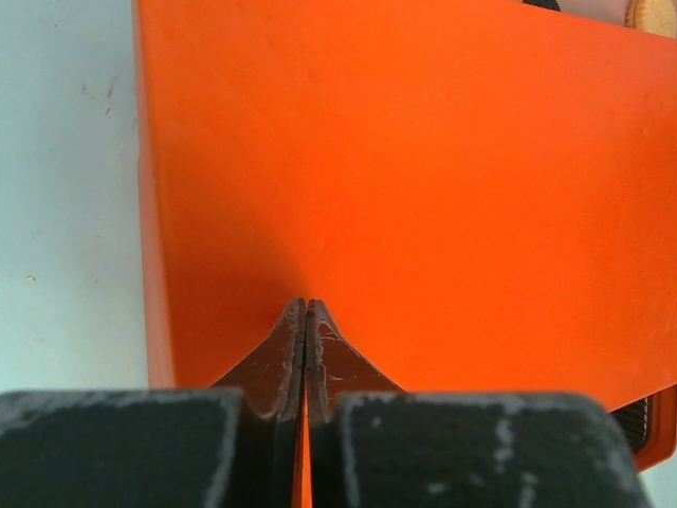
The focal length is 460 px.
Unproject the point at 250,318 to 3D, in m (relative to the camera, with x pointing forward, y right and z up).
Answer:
(0.145, -0.029, -0.021)

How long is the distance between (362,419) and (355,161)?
0.455 ft

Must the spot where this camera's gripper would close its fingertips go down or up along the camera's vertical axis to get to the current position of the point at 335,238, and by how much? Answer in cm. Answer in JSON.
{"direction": "up", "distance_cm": 2.4}

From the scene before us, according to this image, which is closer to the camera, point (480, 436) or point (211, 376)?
point (480, 436)

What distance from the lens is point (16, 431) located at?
31 mm

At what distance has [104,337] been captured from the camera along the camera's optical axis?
0.183 meters

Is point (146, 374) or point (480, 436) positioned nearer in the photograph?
point (480, 436)

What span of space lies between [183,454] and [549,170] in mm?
211

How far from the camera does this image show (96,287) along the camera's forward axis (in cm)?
18.1

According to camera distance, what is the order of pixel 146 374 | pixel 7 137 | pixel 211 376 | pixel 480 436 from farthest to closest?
pixel 146 374
pixel 7 137
pixel 211 376
pixel 480 436

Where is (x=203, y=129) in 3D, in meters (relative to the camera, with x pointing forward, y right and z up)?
(0.141, -0.043, 0.039)

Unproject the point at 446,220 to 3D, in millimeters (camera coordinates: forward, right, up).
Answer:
(181, 42, 13)

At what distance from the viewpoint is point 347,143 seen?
163mm

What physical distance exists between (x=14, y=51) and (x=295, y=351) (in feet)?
0.536

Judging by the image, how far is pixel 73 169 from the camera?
0.175m

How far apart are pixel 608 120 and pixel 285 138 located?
16.6cm

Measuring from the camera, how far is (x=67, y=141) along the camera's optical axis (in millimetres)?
174

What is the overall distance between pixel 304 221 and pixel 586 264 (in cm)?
14.4

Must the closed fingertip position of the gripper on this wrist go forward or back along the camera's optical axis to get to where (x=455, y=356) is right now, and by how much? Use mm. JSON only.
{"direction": "forward", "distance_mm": 32}

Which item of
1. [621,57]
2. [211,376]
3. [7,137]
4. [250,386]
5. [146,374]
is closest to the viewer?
[250,386]

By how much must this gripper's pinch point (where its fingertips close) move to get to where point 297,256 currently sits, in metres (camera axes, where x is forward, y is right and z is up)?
(0.004, -0.003, 0.017)

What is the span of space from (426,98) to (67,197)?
0.482 ft

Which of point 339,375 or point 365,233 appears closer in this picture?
point 339,375

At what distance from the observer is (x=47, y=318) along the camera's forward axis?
0.172 metres

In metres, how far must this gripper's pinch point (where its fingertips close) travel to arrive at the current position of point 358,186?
0.048

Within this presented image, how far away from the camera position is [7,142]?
164 mm

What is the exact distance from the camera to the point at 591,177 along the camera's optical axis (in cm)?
22.0
